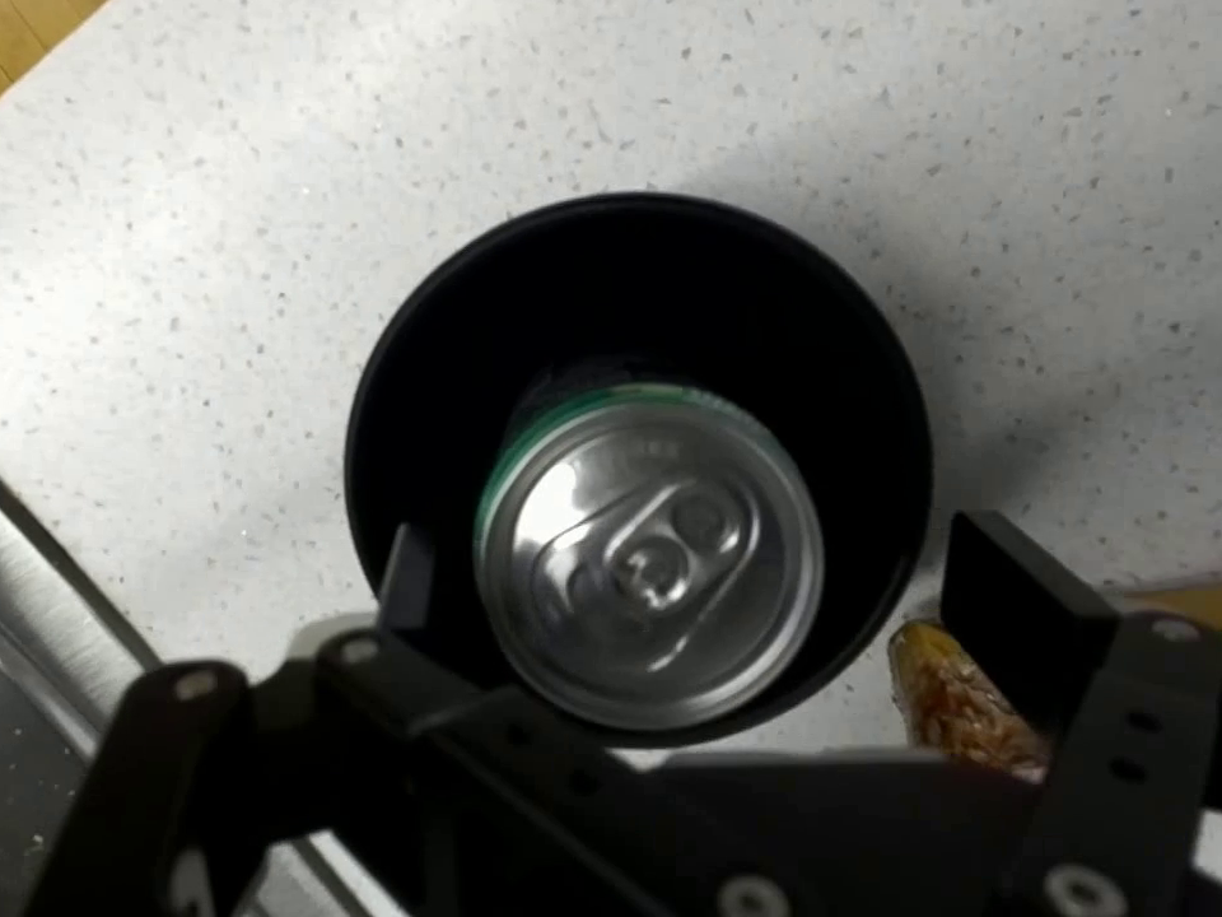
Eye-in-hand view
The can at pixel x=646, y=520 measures 5.8 centimeters across.
